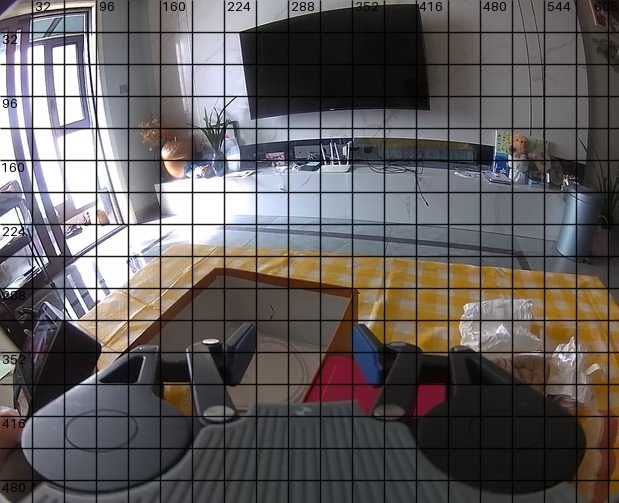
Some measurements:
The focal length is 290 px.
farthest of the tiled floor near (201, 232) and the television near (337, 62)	The tiled floor
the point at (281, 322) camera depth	0.40 m
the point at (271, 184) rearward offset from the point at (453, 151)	0.31 m
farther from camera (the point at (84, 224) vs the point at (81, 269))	The point at (84, 224)
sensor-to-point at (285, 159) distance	2.02 m
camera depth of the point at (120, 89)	1.85 m
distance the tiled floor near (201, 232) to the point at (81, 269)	1.04 m
